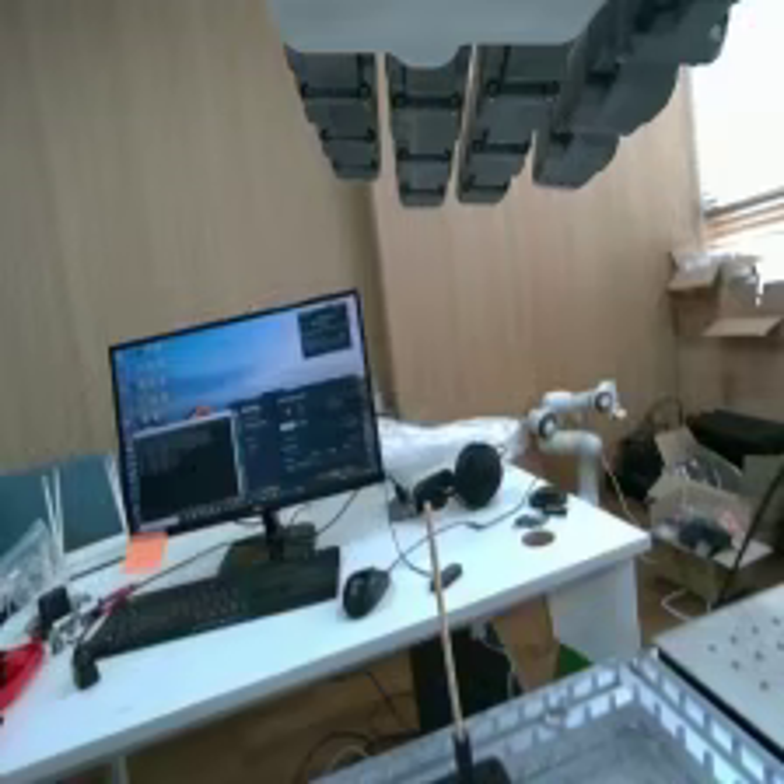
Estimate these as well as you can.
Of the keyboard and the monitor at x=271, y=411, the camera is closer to the keyboard.
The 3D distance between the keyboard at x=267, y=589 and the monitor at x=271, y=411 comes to 295mm.
